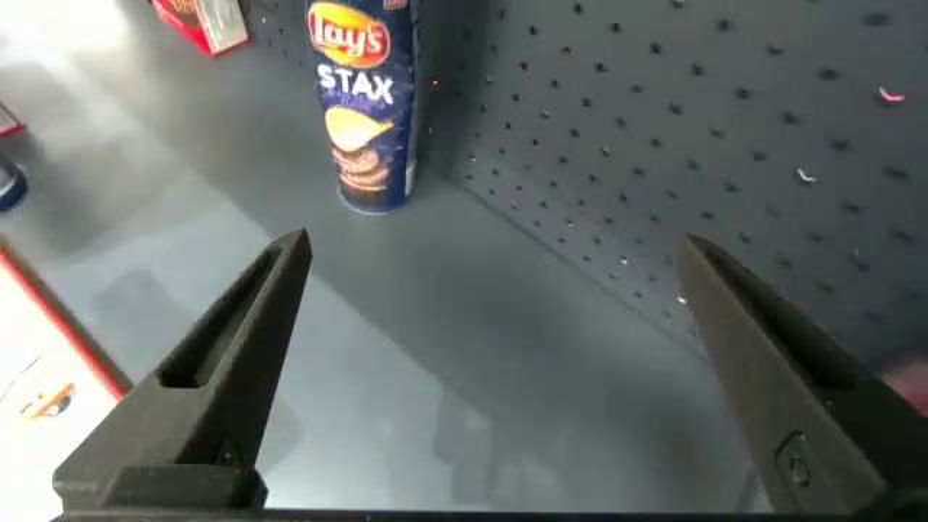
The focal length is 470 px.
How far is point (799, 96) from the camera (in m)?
0.23
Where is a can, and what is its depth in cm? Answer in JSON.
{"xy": [363, 42], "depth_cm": 27.9}
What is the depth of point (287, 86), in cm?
48.8
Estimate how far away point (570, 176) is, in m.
0.35
